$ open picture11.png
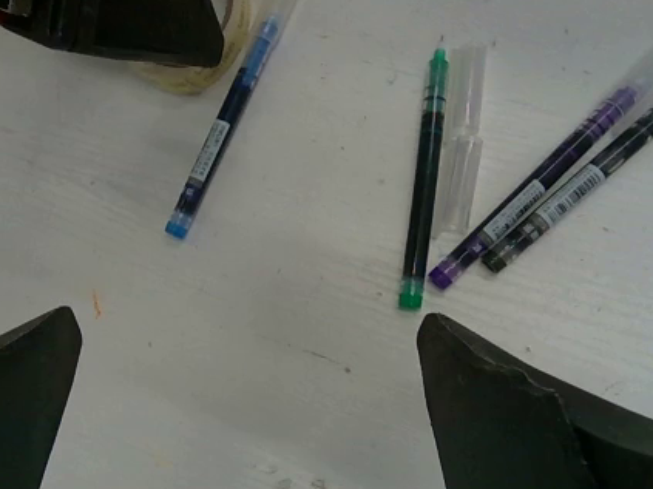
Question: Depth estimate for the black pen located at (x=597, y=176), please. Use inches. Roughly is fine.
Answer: approx. 10in

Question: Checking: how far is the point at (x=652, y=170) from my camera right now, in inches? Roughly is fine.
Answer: approx. 10in

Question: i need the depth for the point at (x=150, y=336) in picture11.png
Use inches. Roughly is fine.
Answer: approx. 11in

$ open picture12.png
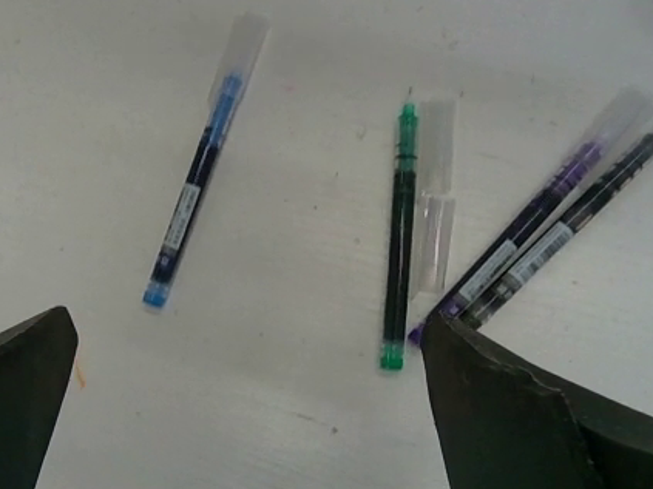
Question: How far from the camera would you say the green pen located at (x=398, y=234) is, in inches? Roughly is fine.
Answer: approx. 10in

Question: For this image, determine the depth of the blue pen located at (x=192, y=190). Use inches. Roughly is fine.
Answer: approx. 11in

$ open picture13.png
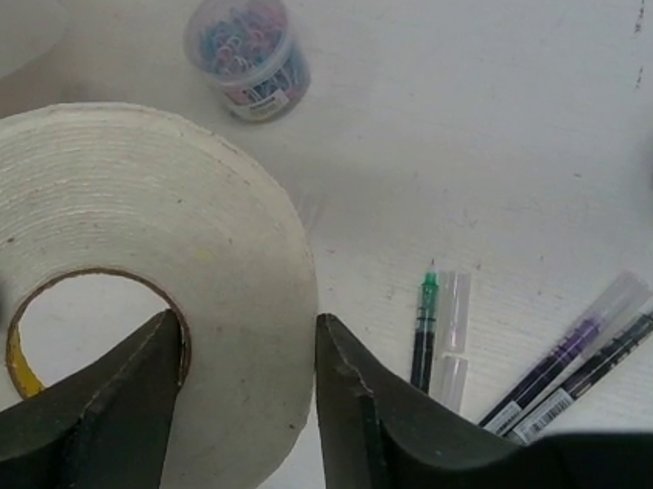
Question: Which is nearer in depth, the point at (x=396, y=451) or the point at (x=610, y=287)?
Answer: the point at (x=396, y=451)

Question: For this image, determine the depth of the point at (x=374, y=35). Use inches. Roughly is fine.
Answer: approx. 14in

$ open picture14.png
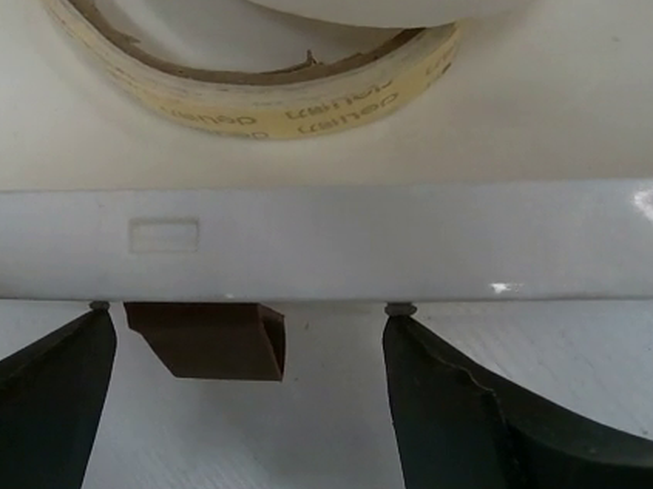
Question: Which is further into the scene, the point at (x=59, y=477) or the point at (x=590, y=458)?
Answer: the point at (x=59, y=477)

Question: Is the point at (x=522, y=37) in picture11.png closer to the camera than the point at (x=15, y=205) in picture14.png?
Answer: no

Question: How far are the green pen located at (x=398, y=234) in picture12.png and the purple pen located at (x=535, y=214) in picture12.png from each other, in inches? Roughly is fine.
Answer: approx. 2in

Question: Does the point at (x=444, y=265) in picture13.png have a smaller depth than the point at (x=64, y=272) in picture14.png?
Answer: no

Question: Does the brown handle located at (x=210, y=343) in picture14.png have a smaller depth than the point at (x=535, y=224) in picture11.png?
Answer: yes

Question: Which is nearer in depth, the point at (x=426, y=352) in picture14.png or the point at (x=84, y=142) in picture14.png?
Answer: the point at (x=426, y=352) in picture14.png

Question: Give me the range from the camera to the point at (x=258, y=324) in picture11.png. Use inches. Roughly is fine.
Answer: approx. 10in

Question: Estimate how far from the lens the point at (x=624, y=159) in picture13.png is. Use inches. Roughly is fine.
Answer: approx. 13in

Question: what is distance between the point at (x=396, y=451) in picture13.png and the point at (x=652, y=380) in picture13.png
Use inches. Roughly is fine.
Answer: approx. 11in

